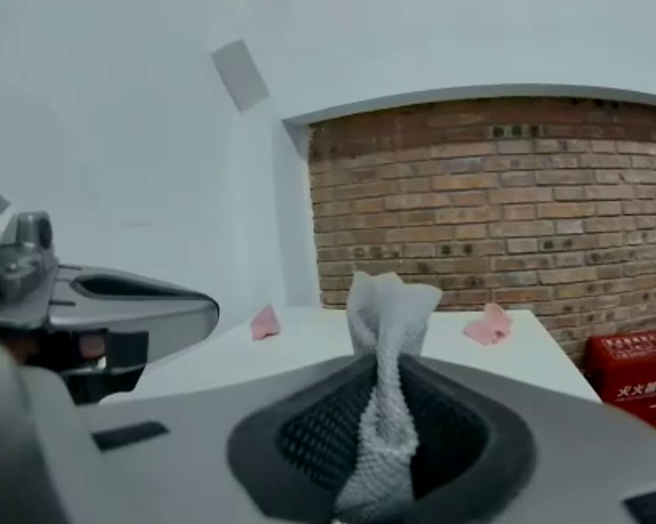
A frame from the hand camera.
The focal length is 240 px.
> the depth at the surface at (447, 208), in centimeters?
73.5
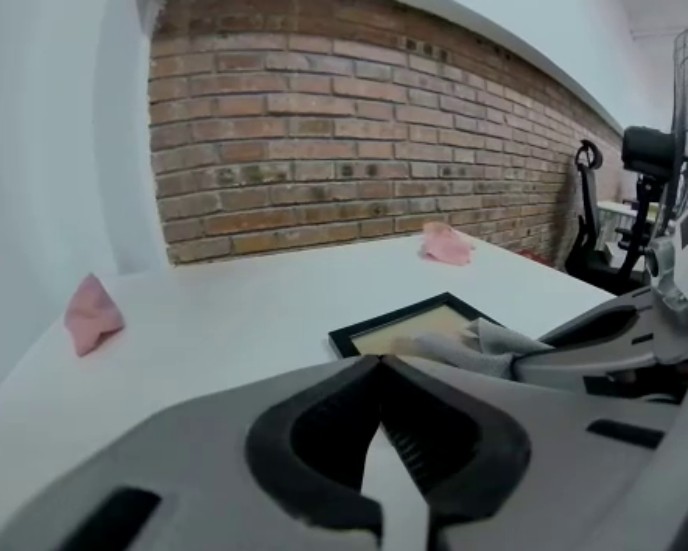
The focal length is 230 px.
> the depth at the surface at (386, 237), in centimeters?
73.4
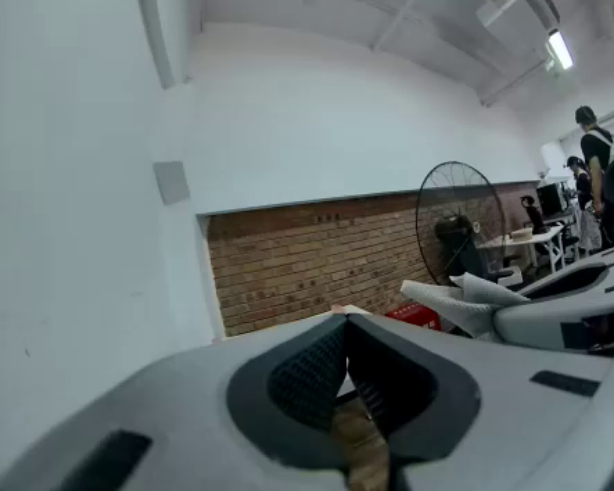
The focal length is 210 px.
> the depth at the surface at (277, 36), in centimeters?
127.6
